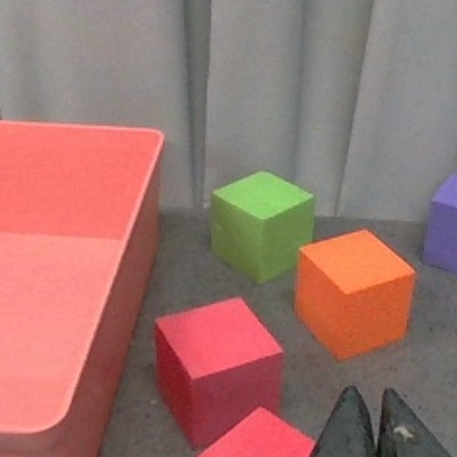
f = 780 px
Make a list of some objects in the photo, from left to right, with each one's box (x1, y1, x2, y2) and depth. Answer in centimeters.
pink cube: [155, 298, 285, 447]; 44.7 cm
green cube: [211, 172, 314, 283]; 59.3 cm
orange cube: [294, 230, 416, 360]; 52.0 cm

